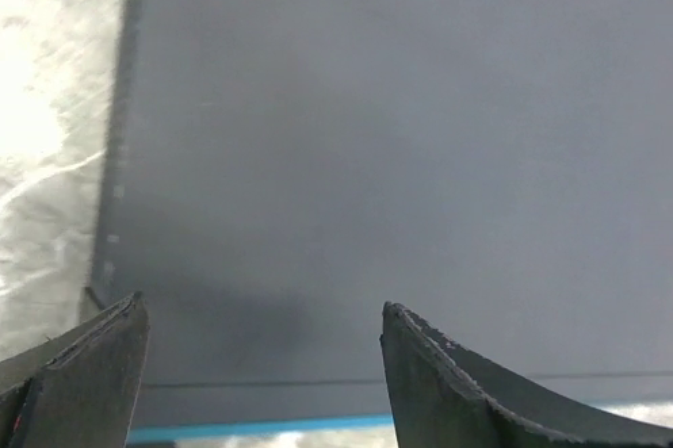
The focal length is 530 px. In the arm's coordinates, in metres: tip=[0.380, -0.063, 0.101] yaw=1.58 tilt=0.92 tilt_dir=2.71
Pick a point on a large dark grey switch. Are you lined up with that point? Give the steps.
Large dark grey switch: pixel (454, 119)
Going straight down, the gripper lands at: (206, 288)
Error right in the image ≈ 0.113 m
Error up in the image ≈ 0.069 m
Image right, in the arm's axes = (cos(yaw), sin(yaw)) = (cos(1.58), sin(1.58)) = (-0.009, 1.000)
Image up, in the arm's axes = (-sin(yaw), cos(yaw)) = (-1.000, -0.009)
Move = error right * image right + error up * image up = 0.113 * (-0.009, 1.000) + 0.069 * (-1.000, -0.009) = (-0.070, 0.112) m
Goal = tip + move = (0.380, -0.063) + (-0.070, 0.112) = (0.310, 0.049) m
Length of the move = sqrt((-0.070)^2 + 0.112^2) = 0.132 m
Lined up (within 0.02 m)? 0.132 >= 0.02, so no
